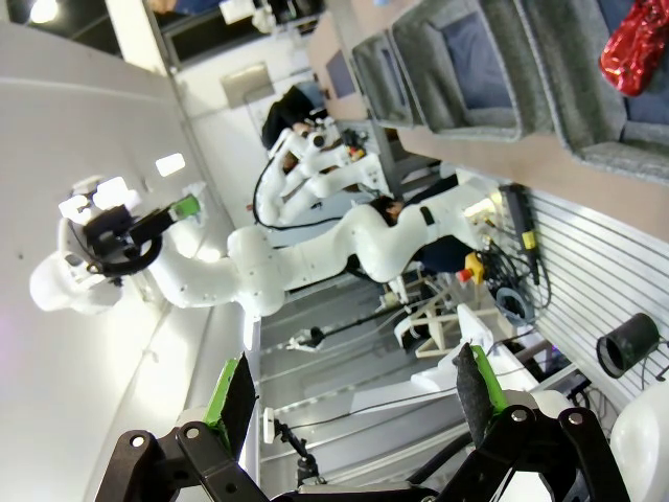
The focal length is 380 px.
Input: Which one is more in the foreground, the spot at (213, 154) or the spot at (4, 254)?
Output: The closer one is the spot at (4, 254).
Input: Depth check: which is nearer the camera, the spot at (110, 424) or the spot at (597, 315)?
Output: Going with the spot at (597, 315).
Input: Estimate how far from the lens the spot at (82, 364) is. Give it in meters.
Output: 1.72 m or so.
